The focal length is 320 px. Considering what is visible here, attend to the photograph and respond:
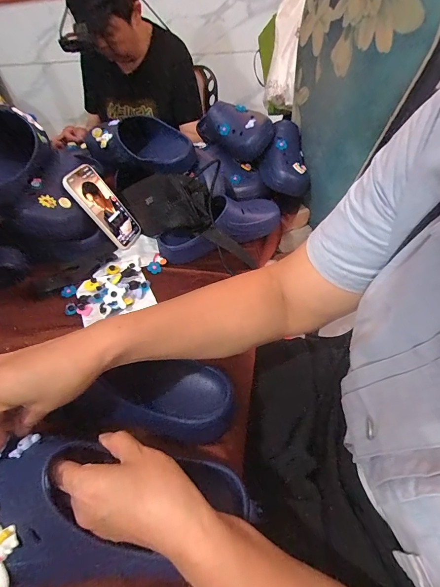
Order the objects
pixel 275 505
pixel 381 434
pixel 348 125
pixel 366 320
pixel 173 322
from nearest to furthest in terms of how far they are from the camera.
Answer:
1. pixel 381 434
2. pixel 366 320
3. pixel 173 322
4. pixel 275 505
5. pixel 348 125

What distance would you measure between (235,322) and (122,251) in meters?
0.385

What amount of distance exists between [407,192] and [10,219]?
56.3 cm

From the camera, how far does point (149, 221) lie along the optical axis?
0.626 meters

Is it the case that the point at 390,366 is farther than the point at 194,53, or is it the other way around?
the point at 194,53

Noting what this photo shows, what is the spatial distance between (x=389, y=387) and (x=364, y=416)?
32 mm

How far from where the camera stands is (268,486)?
0.401 metres

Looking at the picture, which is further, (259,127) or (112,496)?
(259,127)

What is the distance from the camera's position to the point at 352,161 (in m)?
0.623

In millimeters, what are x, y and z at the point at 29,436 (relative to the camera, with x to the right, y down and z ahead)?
(-181, 136, 301)

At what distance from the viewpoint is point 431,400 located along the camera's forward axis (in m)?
0.208

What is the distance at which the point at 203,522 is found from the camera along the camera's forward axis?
0.753 feet

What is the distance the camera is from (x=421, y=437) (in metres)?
0.205

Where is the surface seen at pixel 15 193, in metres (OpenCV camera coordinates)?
(-0.332, -0.163, 0.514)

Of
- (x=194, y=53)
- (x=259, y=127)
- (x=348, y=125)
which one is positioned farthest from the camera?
(x=194, y=53)

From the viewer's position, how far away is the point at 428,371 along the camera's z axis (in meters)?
0.213

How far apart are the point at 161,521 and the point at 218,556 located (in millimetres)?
46

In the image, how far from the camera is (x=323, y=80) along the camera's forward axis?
67.5 cm

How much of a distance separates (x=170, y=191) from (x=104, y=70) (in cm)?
70.8

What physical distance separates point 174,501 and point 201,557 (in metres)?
0.038

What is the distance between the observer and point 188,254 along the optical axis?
60.0 cm

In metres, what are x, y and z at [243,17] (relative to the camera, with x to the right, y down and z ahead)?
(0.110, -1.275, 1.458)

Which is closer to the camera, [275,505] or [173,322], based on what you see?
[173,322]
